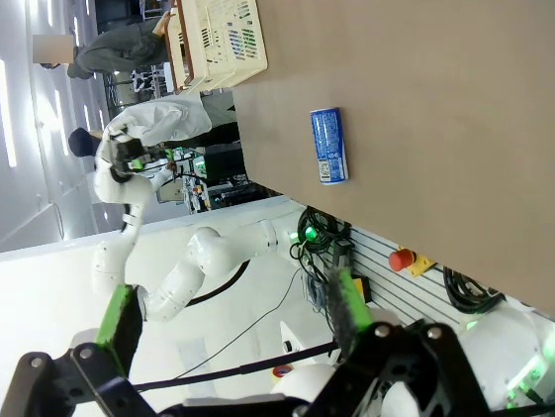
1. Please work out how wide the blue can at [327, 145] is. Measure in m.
~0.052 metres
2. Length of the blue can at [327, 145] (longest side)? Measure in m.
~0.133 metres
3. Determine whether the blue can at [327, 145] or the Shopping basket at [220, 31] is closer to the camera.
the blue can
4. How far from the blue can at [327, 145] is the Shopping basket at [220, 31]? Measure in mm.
~442 millimetres
